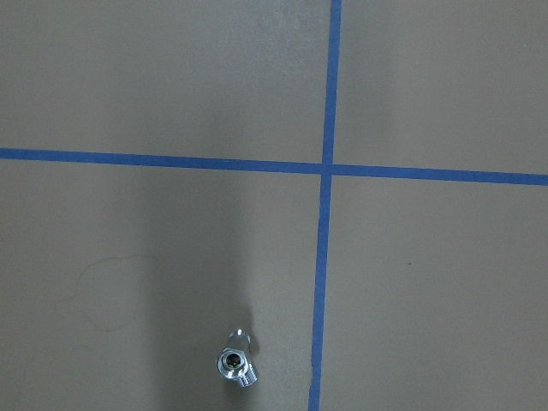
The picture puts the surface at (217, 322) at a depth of 0.37 meters.
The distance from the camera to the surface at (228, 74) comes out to 0.37 meters.
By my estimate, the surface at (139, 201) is 0.37 meters from the camera.
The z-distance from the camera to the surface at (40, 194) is 0.37 meters.
